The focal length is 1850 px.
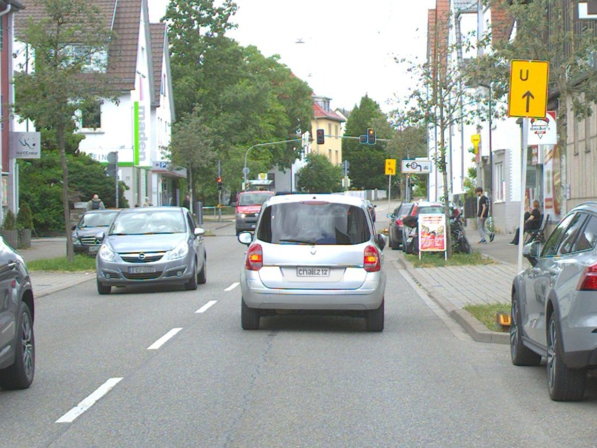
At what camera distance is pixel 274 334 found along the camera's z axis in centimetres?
2111

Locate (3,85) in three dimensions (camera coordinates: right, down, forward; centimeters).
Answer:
(-845, -394, 5327)

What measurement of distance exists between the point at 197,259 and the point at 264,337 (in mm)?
11048

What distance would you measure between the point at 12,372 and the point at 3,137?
39.1m

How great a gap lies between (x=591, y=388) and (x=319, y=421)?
208 cm

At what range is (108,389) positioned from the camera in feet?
50.0

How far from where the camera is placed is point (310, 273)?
66.7 ft

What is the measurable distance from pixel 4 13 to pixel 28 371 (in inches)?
1533

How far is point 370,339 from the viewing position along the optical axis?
2064cm

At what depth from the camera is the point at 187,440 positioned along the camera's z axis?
1198cm

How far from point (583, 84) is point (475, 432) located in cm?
1052

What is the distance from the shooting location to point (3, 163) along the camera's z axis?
5221cm

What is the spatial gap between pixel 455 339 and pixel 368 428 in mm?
8233

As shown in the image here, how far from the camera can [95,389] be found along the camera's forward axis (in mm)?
15283

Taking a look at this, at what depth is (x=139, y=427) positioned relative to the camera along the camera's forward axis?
12.6m

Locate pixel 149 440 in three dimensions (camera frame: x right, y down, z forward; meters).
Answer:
(-0.96, 1.38, 11.92)

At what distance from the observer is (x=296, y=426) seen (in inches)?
497

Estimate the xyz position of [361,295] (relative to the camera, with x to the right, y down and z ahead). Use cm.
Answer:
(69, 78, 2031)
